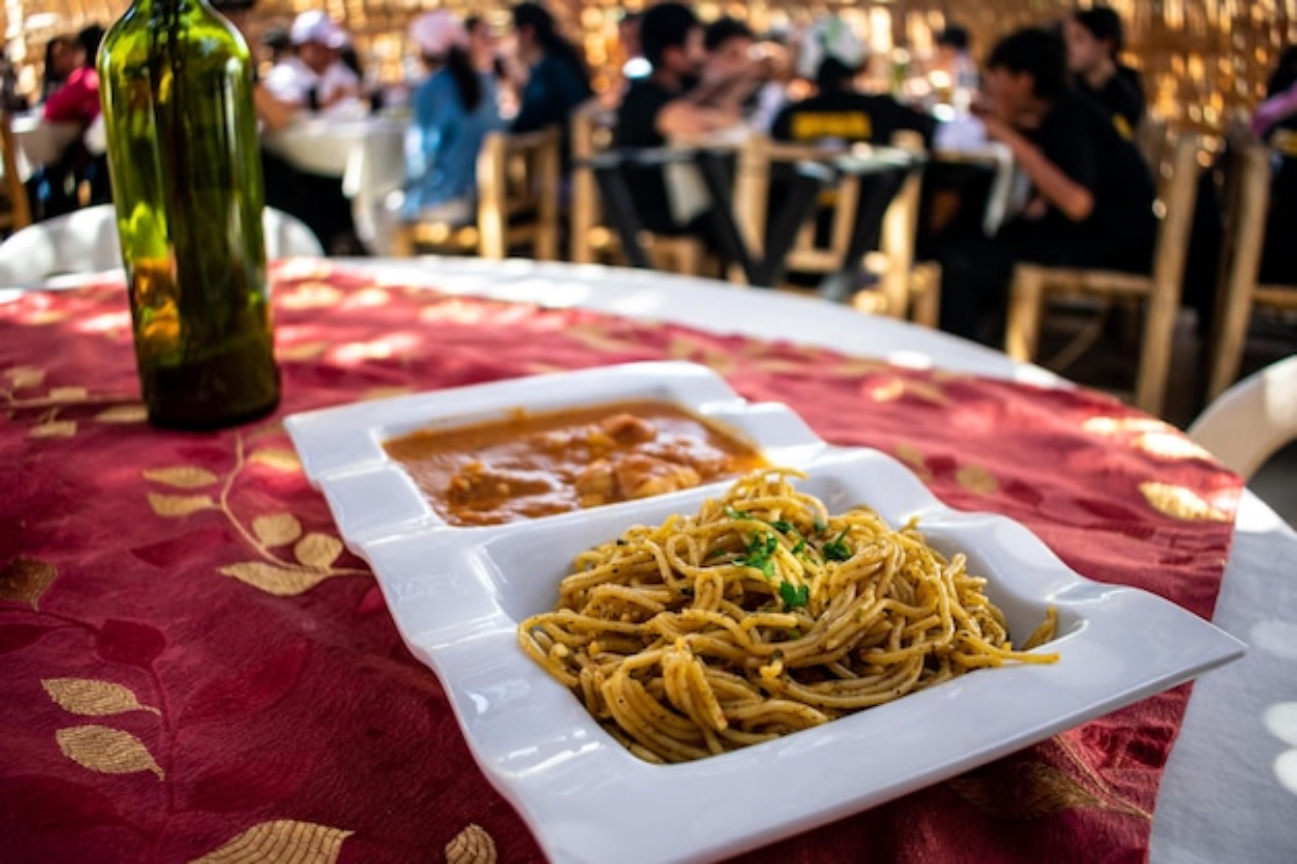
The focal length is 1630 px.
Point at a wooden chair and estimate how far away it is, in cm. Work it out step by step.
Location: (1121, 284)
Opposite edges: (1030, 359), (1196, 137)
Apparent size = √((1196 - 1030)² + (359 - 137)²) = 277 px
Physical size ≈ 75.0 cm
Distance = focal length × physical size / apparent size = 1630 × 75.0 / 277 = 441.3 cm
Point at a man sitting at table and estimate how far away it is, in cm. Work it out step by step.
Location: (1061, 185)
Opposite edges: (995, 342), (1061, 40)
Apparent size = √((1061 - 995)² + (342 - 40)²) = 309 px
Physical size ≈ 88.2 cm
Distance = focal length × physical size / apparent size = 1630 × 88.2 / 309 = 465.3 cm
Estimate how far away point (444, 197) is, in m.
5.572
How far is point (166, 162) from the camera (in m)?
1.963
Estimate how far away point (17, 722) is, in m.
1.668
